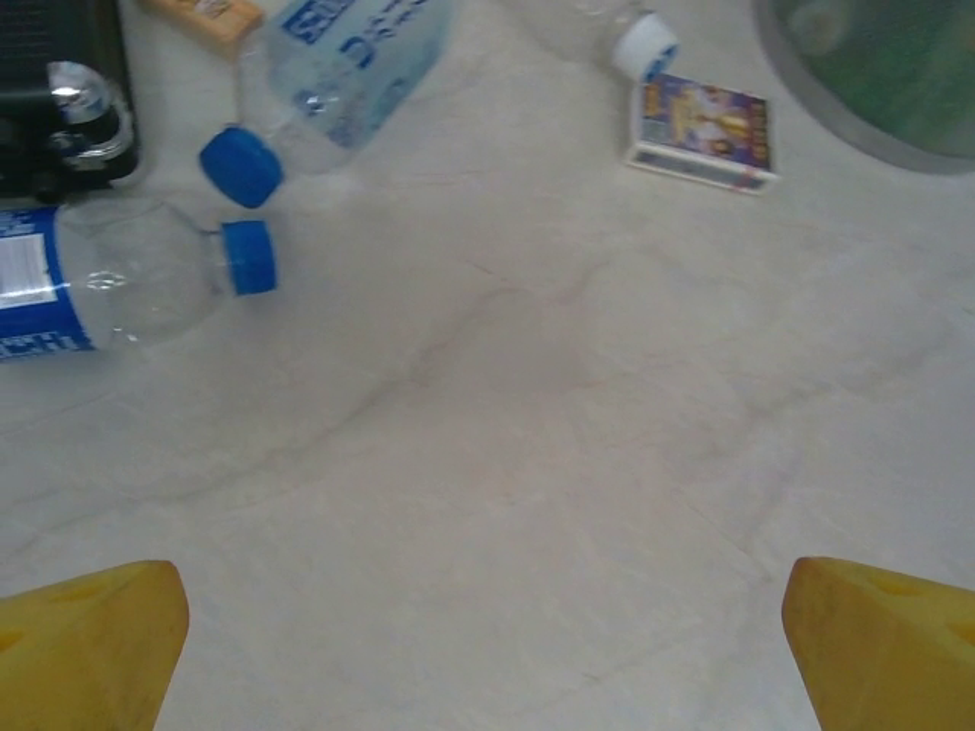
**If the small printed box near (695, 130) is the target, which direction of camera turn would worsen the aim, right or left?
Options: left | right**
left

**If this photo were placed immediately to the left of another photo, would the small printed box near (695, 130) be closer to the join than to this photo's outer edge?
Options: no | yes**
yes

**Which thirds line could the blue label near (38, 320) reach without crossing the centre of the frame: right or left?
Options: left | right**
left

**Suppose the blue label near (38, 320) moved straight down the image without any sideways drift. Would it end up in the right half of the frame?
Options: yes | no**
no

